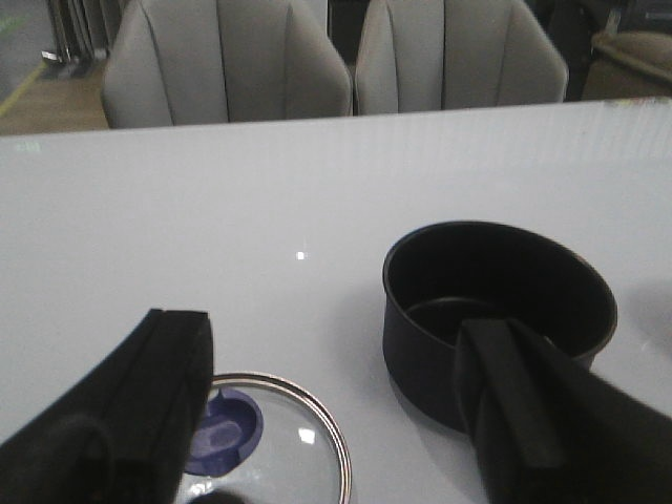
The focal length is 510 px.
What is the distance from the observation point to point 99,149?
762 mm

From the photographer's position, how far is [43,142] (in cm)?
77.4

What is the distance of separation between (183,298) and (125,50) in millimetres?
650

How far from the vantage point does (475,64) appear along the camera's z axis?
3.872 ft

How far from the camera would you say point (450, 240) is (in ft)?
1.521

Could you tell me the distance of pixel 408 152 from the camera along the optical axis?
787mm

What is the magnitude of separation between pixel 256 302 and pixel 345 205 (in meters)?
0.209

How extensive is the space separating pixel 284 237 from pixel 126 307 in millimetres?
183

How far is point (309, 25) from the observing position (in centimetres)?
105.6

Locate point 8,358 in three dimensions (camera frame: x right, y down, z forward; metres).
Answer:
(-0.274, 0.109, 0.434)

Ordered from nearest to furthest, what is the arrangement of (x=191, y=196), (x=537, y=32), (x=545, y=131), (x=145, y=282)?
(x=145, y=282)
(x=191, y=196)
(x=545, y=131)
(x=537, y=32)

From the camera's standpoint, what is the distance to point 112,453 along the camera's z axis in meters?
0.074

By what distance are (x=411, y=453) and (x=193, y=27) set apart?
941 millimetres

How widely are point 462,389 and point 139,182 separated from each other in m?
0.659

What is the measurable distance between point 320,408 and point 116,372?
32.9cm

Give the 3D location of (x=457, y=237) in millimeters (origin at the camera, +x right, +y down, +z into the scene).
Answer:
(108, 8, 462)

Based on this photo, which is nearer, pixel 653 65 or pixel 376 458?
pixel 376 458

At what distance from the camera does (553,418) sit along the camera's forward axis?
0.271 ft

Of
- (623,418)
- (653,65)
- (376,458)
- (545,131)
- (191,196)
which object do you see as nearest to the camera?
(623,418)

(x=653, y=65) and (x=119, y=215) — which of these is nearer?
(x=119, y=215)

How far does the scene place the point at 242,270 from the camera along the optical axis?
21.16 inches

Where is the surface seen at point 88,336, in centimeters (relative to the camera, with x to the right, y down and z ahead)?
(-21.9, 9.5, 45.8)
